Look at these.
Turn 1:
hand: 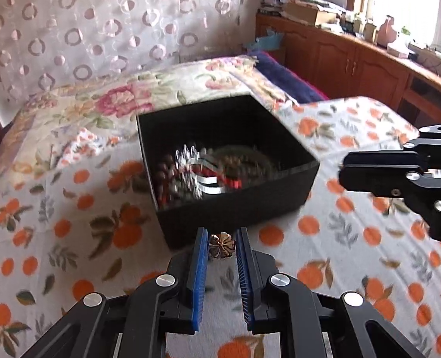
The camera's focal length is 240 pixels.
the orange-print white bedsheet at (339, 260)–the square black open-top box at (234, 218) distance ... 96 millimeters
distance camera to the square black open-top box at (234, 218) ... 180 millimeters
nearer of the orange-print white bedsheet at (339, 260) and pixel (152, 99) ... The orange-print white bedsheet at (339, 260)
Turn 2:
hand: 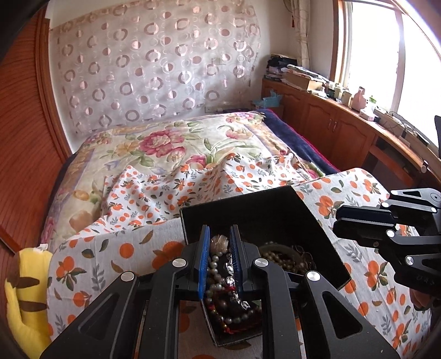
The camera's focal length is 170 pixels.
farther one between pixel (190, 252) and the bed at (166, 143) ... The bed at (166, 143)
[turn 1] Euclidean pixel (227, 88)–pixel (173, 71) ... 360 millimeters
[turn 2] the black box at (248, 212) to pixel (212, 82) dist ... 1910 millimeters
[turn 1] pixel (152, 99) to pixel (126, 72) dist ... 1116 millimeters
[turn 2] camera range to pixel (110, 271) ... 158 millimeters
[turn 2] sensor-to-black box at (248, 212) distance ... 185 millimeters
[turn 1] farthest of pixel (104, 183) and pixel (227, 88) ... Pixel (227, 88)
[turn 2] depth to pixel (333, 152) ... 1217 millimeters
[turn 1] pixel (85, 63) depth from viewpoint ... 1536 millimeters
